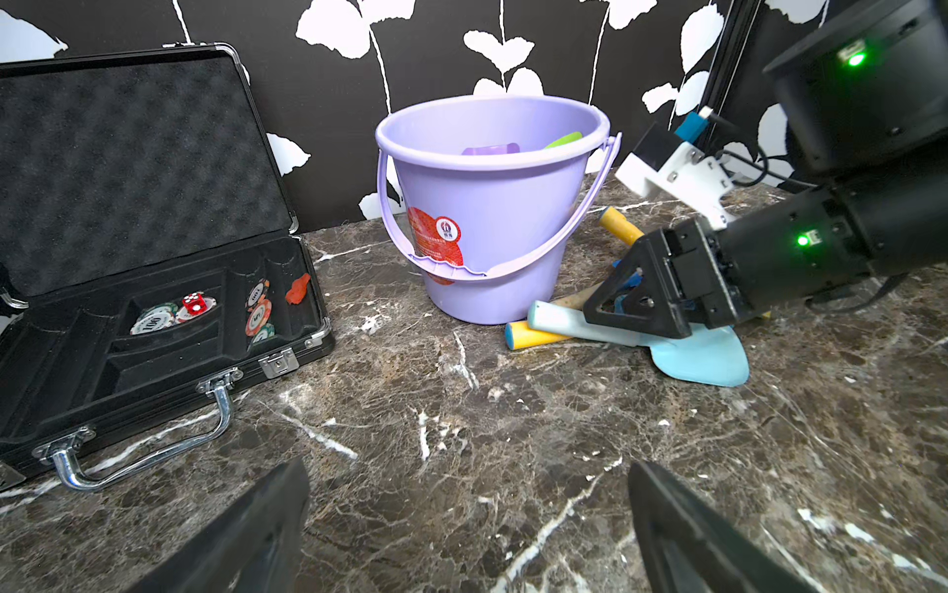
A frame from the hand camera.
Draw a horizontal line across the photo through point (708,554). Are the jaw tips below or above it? above
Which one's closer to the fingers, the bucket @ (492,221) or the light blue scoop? the bucket
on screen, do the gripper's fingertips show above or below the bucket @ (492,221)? below
